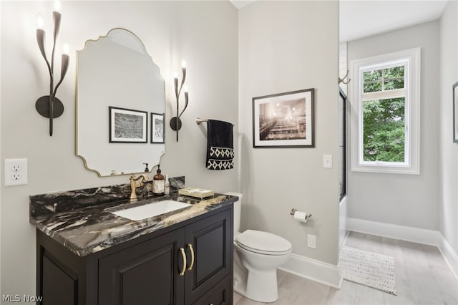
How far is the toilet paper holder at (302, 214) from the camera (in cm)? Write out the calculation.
Endpoints: (290, 211), (310, 217)
Real span: about 20.7 cm
Apparent span = sqrt((310 - 290)^2 + (217 - 211)^2) = 21 px
Focal length: about 230 px
Distance = focal length * real span / apparent span = 230 * 20.7 / 21 = 226.7 cm
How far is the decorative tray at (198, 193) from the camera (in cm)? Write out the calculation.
Endpoints: (178, 190), (213, 195)
Real span: about 25.1 cm
Apparent span = sqrt((213 - 178)^2 + (195 - 190)^2) = 35 px
Distance = focal length * real span / apparent span = 230 * 25.1 / 35 = 164.9 cm
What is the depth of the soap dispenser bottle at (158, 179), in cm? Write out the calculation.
Endpoints: (158, 164), (158, 194)
Real span: about 21.0 cm
Apparent span = 194 - 164 = 30 px
Distance = focal length * real span / apparent span = 230 * 21.0 / 30 = 161.0 cm
